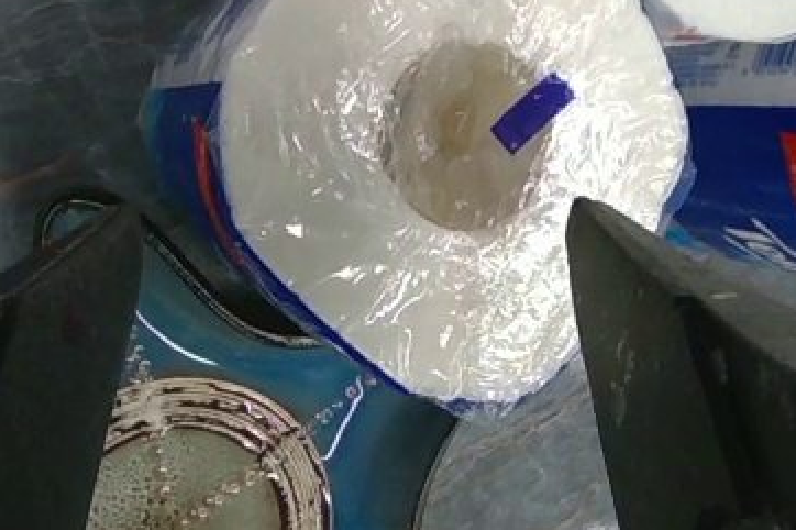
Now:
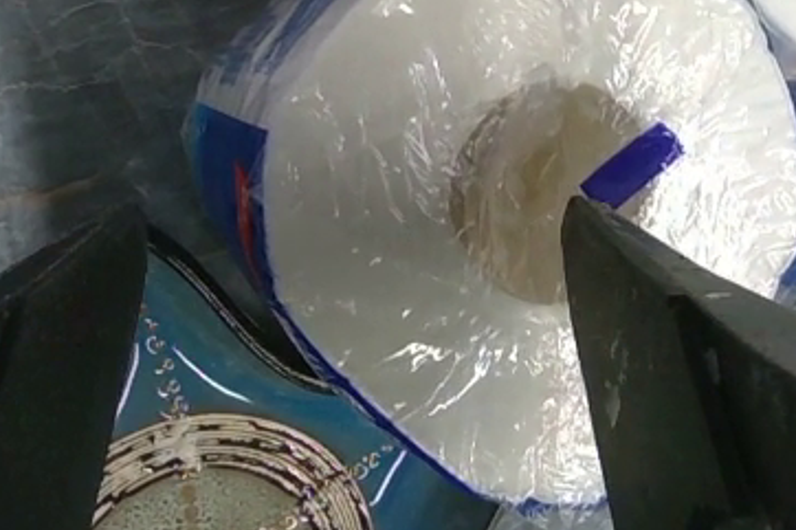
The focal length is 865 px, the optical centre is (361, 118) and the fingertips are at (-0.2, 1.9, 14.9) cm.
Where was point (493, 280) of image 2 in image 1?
[418, 209]
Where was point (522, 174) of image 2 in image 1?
[440, 119]
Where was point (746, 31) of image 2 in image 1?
out of view
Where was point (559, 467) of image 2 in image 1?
[482, 369]
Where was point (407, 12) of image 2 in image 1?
out of view
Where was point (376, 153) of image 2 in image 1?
[314, 100]
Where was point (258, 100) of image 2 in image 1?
[211, 63]
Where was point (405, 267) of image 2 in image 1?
[343, 196]
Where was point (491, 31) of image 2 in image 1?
out of view
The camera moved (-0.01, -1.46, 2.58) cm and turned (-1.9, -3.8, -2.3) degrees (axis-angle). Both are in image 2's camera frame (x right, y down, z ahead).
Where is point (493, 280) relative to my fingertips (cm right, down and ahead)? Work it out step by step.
Same point in image 1: (418, 209)
Lens distortion: small
Corrected for the turn = (418, 209) rotated by (1.9, 3.8, 2.3) degrees = (473, 184)
Parallax in y = 184 - 280 = -96 px
Pixels from centre = 184 - 118 = 66 px
Depth = (focal length × move down - pixels from centre × move ahead) / parallax = (865 × (-1.46) - 66 × 2.58) / (-96) = (-1262.9 - 170.28) / (-96) = -1433.18 / (-96) = 14.9 cm
Right of the camera = (x - centre x) × depth / focal length = (493 - 361) × 14.9 / 865 = 2.3 cm
Down from the camera = (y - centre y) × depth / focal length = (280 - 118) × 14.9 / 865 = 2.8 cm
Offset = (right, down, depth) - fingertips = (2.3, 2.8, 14.9) - (-0.2, 1.9, 14.9) = (2.5, 0.9, 0.0) cm
Is that point where the fingertips would close? maybe
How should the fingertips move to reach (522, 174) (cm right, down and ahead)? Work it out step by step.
Same point in image 1: (440, 119)
Lens distortion: small
Corrected for the turn = (440, 119) rotated by (1.9, 3.8, 2.3) degrees = (499, 95)
Parallax in y = 95 - 174 = -79 px
Pixels from centre = 95 - 118 = -23 px
Depth = (focal length × move down - pixels from centre × move ahead) / parallax = (865 × (-1.46) - (-23) × 2.58) / (-79) = (-1262.9 - (-59.34)) / (-79) = -1203.56 / (-79) = 15.2 cm
Right of the camera = (x - centre x) × depth / focal length = (522 - 361) × 15.2 / 865 = 2.8 cm
Down from the camera = (y - centre y) × depth / focal length = (174 - 118) × 15.2 / 865 = 1.0 cm
Offset = (right, down, depth) - fingertips = (2.8, 1.0, 15.2) - (-0.2, 1.9, 14.9) = (3.0, -0.9, 0.3) cm
Is that point where the fingertips would close? maybe
